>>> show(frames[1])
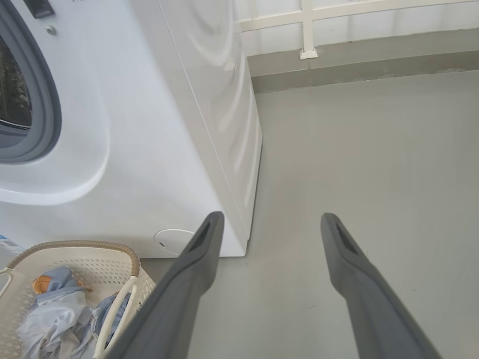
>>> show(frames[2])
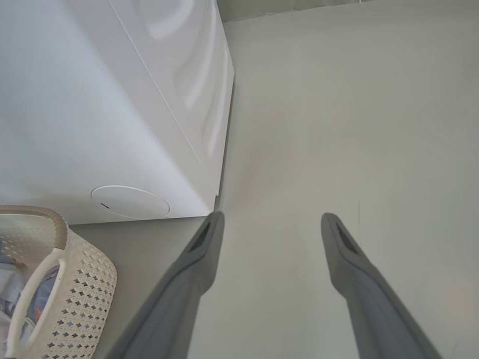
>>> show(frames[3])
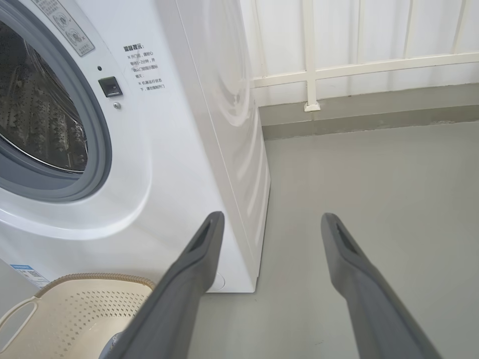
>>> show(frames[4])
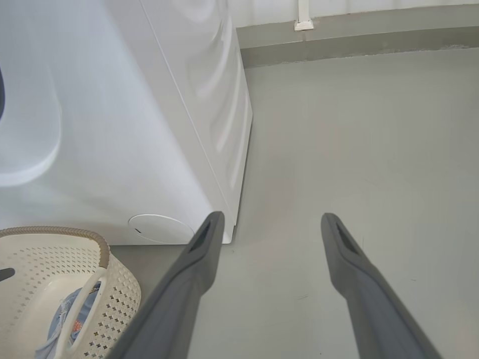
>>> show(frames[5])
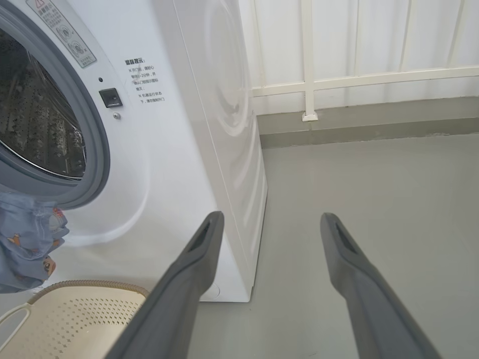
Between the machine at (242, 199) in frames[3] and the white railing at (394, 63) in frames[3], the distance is 873 millimetres.
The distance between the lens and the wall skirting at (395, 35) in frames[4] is 744 millimetres.
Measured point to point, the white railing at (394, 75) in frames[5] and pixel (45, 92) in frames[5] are 1147 millimetres apart.
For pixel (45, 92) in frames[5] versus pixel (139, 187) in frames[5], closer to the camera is pixel (139, 187) in frames[5].
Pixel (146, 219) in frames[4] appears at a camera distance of 404 millimetres.
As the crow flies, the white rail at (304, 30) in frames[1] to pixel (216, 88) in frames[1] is 695 millimetres.
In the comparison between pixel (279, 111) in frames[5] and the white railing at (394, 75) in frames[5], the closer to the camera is the white railing at (394, 75) in frames[5].
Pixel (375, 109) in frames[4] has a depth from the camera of 613 millimetres.
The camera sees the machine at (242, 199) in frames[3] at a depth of 460 millimetres.
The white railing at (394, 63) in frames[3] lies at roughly 880 millimetres from the camera.
